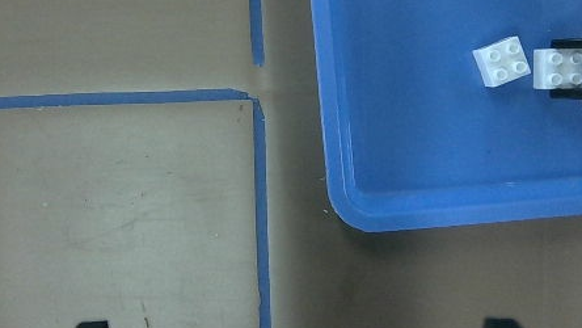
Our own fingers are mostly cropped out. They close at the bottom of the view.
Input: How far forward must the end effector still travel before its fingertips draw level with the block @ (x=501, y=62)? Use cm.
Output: 33.3 centimetres.
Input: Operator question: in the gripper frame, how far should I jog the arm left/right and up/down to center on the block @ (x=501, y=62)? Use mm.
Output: 187 millimetres right / 59 millimetres up.
